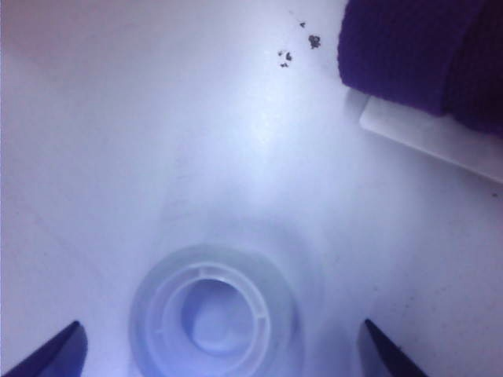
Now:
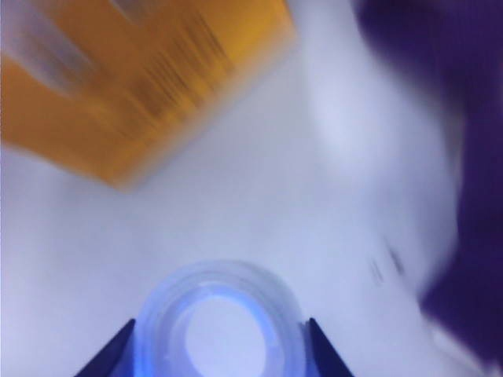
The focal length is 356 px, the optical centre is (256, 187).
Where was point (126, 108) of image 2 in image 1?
out of view
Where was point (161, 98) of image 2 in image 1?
out of view
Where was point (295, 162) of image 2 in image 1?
out of view
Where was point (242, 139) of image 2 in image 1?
out of view
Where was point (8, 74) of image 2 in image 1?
out of view
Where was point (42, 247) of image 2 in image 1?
out of view
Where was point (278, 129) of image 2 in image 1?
out of view
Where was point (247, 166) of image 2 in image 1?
out of view
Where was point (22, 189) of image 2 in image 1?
out of view
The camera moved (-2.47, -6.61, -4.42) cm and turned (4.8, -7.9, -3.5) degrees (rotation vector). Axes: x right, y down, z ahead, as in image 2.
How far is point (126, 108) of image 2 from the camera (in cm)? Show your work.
In image 1: out of view, so can't triangulate
Depth by eye ≈ 19.2 cm
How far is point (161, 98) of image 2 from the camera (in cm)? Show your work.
In image 1: out of view, so can't triangulate
Depth by eye ≈ 20.3 cm
